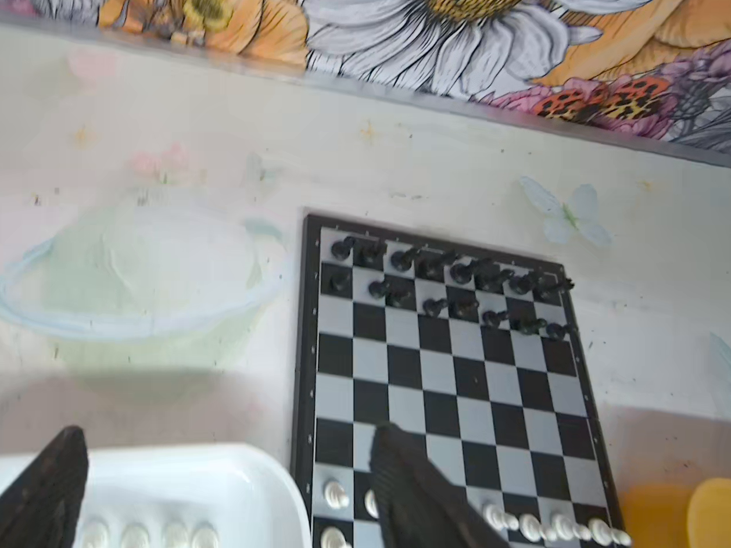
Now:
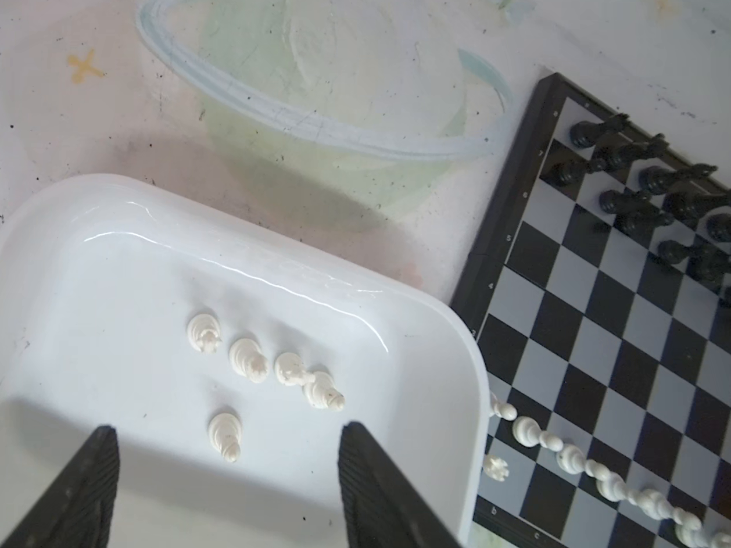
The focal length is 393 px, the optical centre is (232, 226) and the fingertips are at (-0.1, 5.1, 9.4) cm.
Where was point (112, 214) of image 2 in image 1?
out of view
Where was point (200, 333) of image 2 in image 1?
[86, 547]
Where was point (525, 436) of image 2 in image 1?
[372, 507]
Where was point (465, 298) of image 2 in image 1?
[298, 411]
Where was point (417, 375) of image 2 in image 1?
[275, 504]
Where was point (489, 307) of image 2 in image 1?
[315, 412]
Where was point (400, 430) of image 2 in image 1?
out of view
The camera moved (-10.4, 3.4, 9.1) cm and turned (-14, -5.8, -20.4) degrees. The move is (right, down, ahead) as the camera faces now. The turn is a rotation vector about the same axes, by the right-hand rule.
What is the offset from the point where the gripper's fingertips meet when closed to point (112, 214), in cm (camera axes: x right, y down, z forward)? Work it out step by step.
In image 1: out of view, so can't triangulate
Depth by eye ≈ 22.5 cm
Right of the camera = (x − centre x) × depth ÷ focal length = (112 − 232) × 22.5 ÷ 393 = -6.9 cm
Down from the camera = (y − centre y) × depth ÷ focal length = (214 − 226) × 22.5 ÷ 393 = -0.7 cm
From the fingertips = (right, down, depth) − fingertips = (-6.9, -0.7, 22.5) − (-0.1, 5.1, 9.4) = (-6.8, -5.8, 13.1) cm
Between the fingers? no
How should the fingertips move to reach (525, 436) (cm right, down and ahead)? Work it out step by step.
In image 1: (372, 507)
Lens distortion: small
Corrected for the turn = (372, 507) rotated by (14, 5.8, 20.4) degrees = (314, 420)
Parallax in x = 314 − 525 = -211 px
Pixels from centre = 314 − 232 = 82 px
Depth = (focal length × move right − pixels from centre × move ahead) ÷ parallax = (393 × (-10.4) − 82 × 9.1) ÷ (-211) = (-4087.2 − 746.2) ÷ (-211) = -4833.4 ÷ (-211) = 22.9 cm
Right of the camera ≈ 17.2 cm
Down from the camera ≈ 11.5 cm
From the fingertips = (right, down, depth) − fingertips = (17.2, 11.5, 22.9) − (-0.1, 5.1, 9.4) = (17.3, 6.4, 13.5) cm
Between the fingers? no
